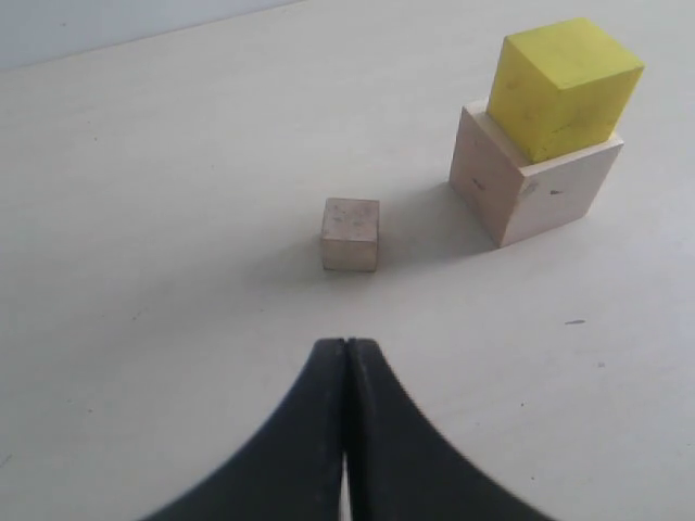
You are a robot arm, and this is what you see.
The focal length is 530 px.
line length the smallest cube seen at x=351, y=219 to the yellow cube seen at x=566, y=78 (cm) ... 16
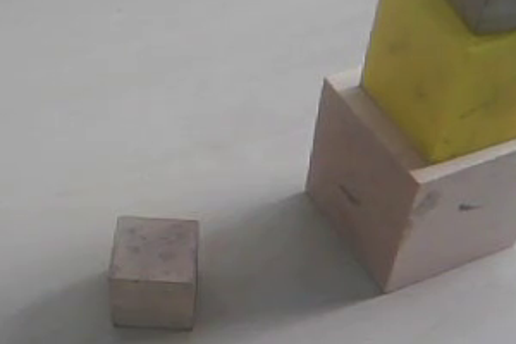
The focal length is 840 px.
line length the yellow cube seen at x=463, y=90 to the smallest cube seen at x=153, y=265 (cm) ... 15
